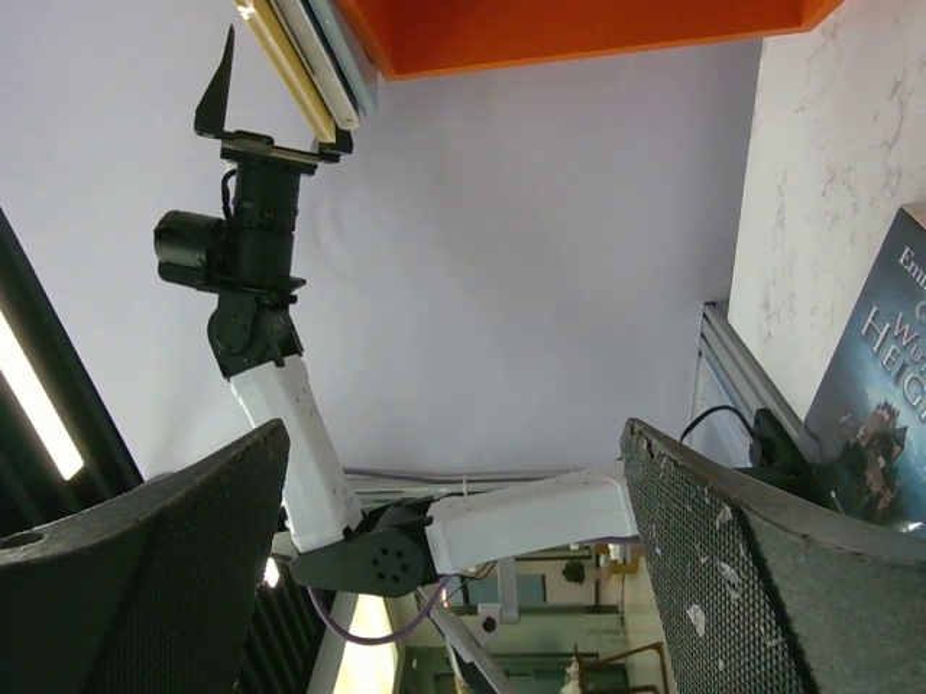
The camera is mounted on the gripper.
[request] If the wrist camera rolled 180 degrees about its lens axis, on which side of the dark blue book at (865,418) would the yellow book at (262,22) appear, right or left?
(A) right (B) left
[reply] A
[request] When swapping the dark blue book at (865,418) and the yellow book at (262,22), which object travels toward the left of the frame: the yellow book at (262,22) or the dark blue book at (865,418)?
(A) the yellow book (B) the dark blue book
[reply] B
